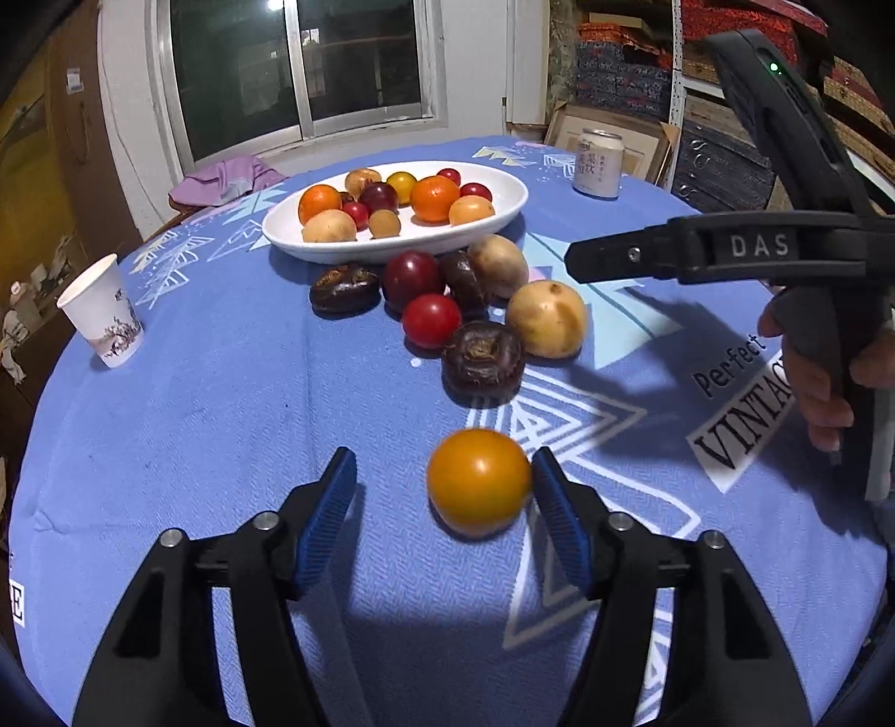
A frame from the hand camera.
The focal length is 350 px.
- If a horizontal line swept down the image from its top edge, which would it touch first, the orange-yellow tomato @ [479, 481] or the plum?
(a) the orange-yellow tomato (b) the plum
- (b)
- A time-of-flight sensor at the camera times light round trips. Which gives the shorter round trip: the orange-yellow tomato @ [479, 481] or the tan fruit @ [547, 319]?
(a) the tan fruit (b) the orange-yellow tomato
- (b)
